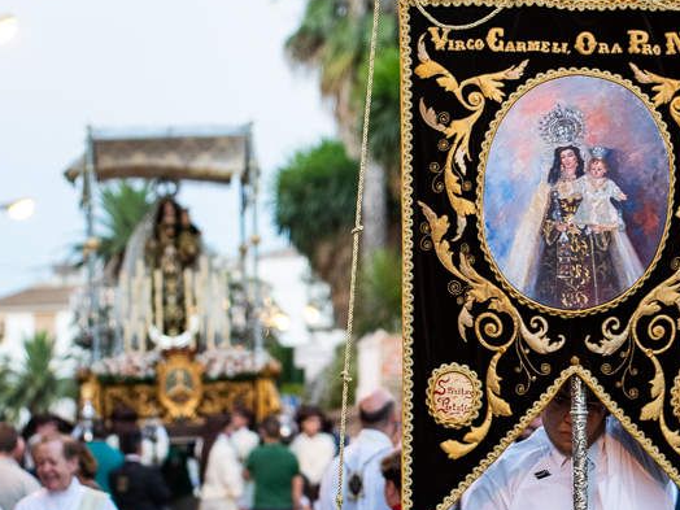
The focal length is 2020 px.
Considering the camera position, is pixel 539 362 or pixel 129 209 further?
pixel 129 209

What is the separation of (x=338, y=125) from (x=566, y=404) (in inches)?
1467

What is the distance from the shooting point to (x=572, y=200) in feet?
22.5

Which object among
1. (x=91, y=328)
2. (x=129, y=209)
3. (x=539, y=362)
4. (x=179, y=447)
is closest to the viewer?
(x=539, y=362)

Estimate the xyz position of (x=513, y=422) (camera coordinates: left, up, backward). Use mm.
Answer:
(-582, -562, -6778)

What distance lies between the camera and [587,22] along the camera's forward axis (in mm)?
6919

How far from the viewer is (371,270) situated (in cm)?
3834

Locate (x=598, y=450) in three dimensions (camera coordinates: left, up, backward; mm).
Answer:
(-885, -670, -6902)

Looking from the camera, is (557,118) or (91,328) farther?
(91,328)

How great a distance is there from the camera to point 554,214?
683 cm

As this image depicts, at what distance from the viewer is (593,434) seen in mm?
6913

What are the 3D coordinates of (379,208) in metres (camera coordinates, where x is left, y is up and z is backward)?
(-0.80, 0.94, -40.80)

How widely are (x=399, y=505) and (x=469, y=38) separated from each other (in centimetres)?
271

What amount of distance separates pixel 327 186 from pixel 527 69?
44.8m

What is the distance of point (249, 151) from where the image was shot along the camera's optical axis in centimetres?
2618

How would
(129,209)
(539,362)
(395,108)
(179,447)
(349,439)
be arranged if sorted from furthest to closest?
(129,209) → (395,108) → (179,447) → (349,439) → (539,362)

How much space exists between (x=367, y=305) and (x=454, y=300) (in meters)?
31.5

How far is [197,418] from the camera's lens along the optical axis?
83.2 ft

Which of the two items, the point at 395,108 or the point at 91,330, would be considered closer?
the point at 91,330

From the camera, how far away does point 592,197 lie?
685 cm

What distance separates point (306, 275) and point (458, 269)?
158 ft

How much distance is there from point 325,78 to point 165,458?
2445 cm

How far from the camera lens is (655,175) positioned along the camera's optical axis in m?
6.87
